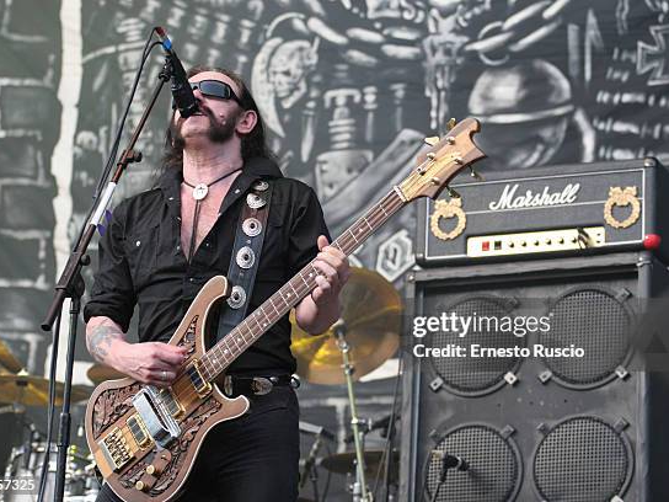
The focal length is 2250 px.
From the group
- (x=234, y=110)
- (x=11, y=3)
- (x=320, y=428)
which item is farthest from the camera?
(x=11, y=3)

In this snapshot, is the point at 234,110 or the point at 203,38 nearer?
the point at 234,110

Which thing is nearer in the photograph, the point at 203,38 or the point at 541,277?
the point at 541,277

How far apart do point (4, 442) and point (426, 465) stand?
4.28m

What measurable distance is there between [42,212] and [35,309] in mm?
612

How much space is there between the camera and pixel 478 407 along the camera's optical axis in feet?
26.5

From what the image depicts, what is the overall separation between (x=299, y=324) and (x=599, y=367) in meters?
1.66

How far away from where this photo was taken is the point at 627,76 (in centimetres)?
1066

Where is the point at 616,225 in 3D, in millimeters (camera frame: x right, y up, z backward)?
(987, 88, -7864)

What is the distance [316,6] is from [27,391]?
8.47 ft

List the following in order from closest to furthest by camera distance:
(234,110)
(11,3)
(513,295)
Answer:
(234,110), (513,295), (11,3)

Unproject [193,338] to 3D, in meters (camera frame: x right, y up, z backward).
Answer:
(-0.39, -0.25, -6.28)

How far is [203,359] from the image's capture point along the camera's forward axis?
20.4 ft

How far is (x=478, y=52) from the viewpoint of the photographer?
37.0ft

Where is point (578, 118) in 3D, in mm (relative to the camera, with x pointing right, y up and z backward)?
(1167, 632, -10751)

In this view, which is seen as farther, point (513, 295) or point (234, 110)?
point (513, 295)

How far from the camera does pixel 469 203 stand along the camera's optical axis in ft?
27.6

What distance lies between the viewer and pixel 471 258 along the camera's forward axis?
8319 mm

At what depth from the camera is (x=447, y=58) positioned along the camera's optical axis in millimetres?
11386

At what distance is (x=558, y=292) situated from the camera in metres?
8.01

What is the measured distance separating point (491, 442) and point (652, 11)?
3.44m

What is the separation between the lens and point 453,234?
8439 millimetres

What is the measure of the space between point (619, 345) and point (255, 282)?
182 centimetres
